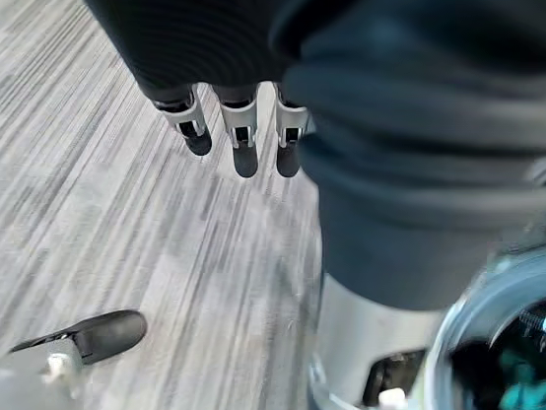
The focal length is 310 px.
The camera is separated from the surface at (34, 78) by 565 mm.
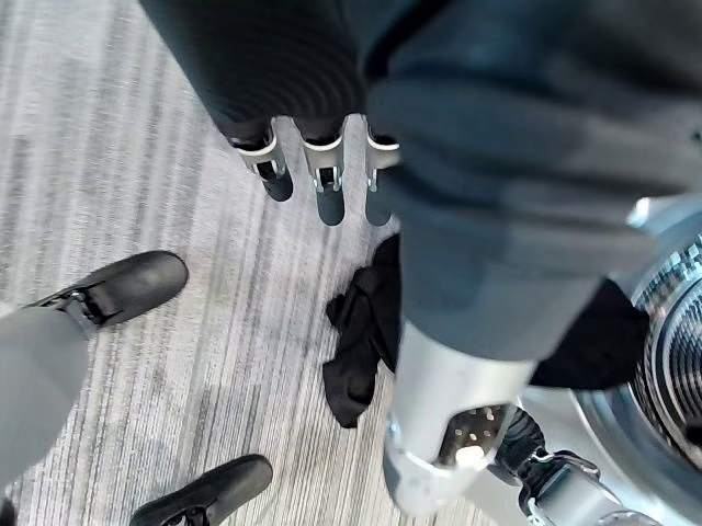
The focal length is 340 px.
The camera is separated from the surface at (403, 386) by 104 mm.
